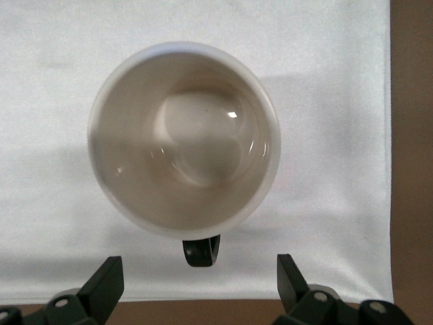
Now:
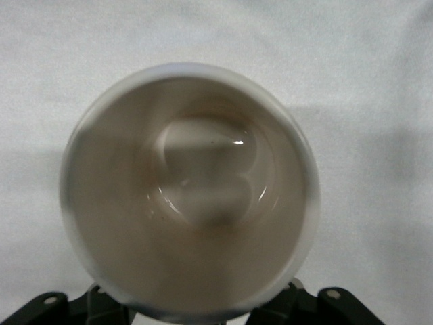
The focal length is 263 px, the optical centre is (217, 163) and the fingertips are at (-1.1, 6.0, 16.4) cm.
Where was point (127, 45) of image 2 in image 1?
[112, 13]
